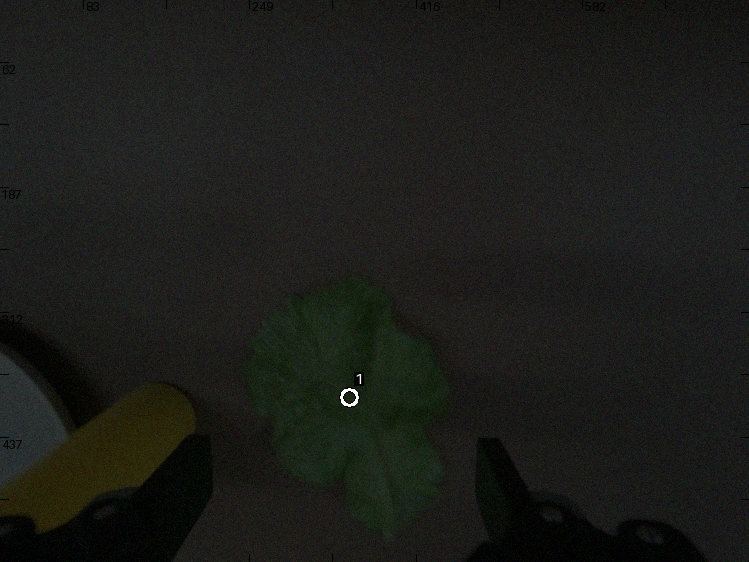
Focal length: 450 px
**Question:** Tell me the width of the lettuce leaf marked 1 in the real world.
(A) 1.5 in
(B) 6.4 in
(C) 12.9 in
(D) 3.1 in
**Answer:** B

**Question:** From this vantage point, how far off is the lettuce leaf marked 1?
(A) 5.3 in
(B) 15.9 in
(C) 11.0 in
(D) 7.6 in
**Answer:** C

